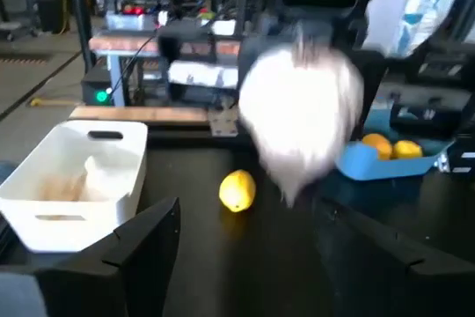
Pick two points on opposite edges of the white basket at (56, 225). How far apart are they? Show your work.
True size: about 21.5 cm
Opposite edges: (14, 229), (147, 133)
Size in pixels = sqrt((147 - 14)^2 + (229 - 133)^2) = 164 px
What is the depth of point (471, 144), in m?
0.657
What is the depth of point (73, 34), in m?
5.115
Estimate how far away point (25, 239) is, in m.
0.327
